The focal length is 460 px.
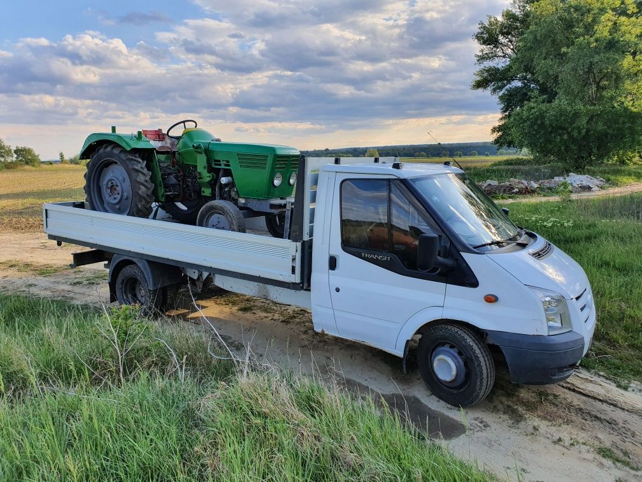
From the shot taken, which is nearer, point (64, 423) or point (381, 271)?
point (64, 423)

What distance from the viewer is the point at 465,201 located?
433cm

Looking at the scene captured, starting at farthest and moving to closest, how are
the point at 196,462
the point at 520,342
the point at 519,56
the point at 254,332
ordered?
1. the point at 519,56
2. the point at 254,332
3. the point at 520,342
4. the point at 196,462

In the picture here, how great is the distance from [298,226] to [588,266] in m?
4.87

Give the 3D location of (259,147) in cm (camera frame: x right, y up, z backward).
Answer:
(-80, 121, -594)

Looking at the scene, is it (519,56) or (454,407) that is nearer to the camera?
(454,407)

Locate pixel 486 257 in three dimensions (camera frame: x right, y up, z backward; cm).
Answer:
(134, -13, -371)

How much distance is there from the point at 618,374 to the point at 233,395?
3.84 m

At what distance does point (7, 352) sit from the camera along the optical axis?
4.26 m

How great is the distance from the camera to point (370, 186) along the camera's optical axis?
4211 millimetres

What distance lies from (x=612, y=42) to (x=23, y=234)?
28.1m

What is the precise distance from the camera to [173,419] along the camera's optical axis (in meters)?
3.14

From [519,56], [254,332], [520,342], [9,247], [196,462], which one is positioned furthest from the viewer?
[519,56]

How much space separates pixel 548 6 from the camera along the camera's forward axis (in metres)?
27.3

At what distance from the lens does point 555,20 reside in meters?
25.6

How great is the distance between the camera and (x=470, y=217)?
164 inches

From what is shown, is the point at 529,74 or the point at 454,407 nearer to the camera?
the point at 454,407

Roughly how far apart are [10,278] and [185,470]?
25.3 feet

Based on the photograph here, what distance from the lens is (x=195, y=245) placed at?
5.25 m

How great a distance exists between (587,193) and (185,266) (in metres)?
18.9

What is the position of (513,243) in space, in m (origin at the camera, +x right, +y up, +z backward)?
(1.74, -0.02, -4.16)

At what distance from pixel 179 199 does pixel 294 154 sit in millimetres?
2009

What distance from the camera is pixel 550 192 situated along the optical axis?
62.8ft
